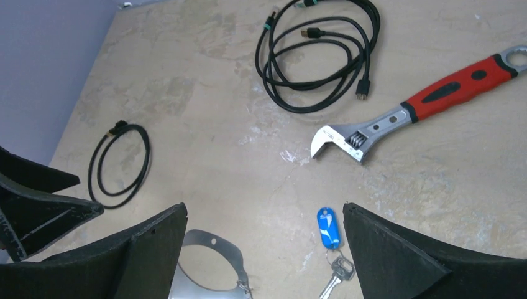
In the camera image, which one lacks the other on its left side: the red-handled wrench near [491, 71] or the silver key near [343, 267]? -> The silver key
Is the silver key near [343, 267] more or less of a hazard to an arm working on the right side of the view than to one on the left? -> More
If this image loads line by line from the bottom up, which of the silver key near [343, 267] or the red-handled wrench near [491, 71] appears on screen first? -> The silver key
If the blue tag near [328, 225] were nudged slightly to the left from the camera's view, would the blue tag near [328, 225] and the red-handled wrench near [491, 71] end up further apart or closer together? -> Further apart
